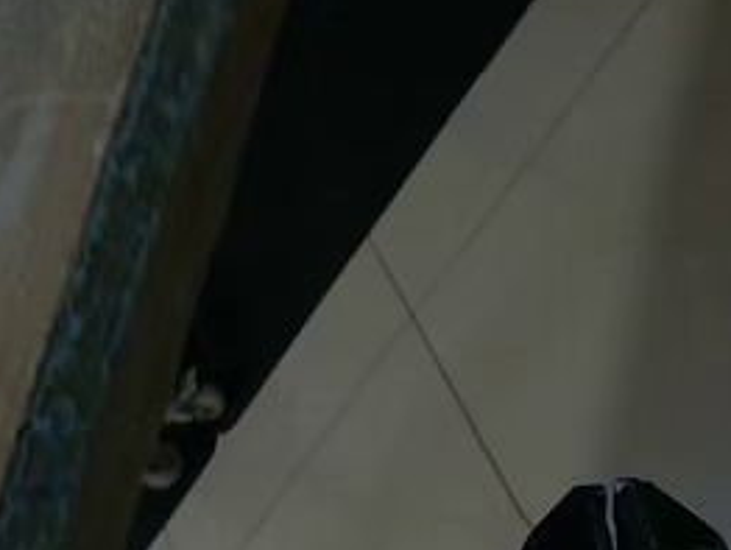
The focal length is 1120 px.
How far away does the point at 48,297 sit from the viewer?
0.696 feet

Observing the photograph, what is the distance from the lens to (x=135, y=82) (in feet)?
0.719

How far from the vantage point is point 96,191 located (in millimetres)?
214

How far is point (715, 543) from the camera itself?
0.280 ft

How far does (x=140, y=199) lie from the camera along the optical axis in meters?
0.220

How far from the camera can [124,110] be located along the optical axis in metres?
0.218

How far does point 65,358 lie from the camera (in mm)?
209

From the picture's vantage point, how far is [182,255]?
0.232 meters
